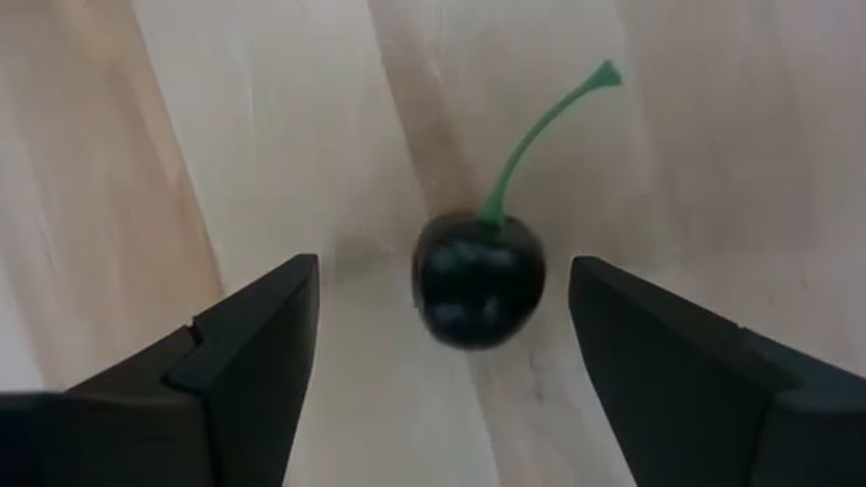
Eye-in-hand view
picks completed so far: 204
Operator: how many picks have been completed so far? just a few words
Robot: 204 picks
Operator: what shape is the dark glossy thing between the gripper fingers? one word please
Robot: round
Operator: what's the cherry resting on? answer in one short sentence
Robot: the cherry is on a pale wooden surface.
Operator: gap between jaw tips and the cherry at column 477, row 277?
Robot: 0.4 in.
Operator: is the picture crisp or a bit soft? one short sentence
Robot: the picture is a bit soft and blurry.
